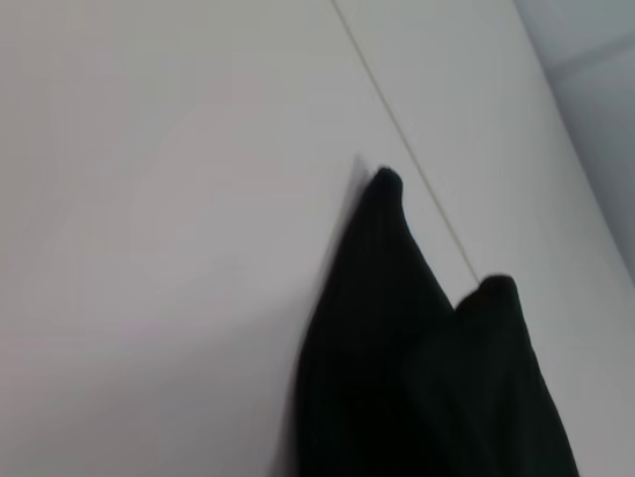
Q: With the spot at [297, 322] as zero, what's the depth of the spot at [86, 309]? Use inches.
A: That's about -2.7 inches.
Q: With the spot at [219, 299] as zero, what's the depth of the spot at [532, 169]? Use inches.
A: That's about 17.2 inches.
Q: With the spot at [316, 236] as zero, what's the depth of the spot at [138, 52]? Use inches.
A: That's about -2.1 inches.
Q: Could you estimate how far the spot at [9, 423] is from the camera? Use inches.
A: Roughly 4.7 inches from the viewpoint.
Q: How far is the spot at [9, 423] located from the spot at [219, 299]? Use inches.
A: 2.7 inches or so.
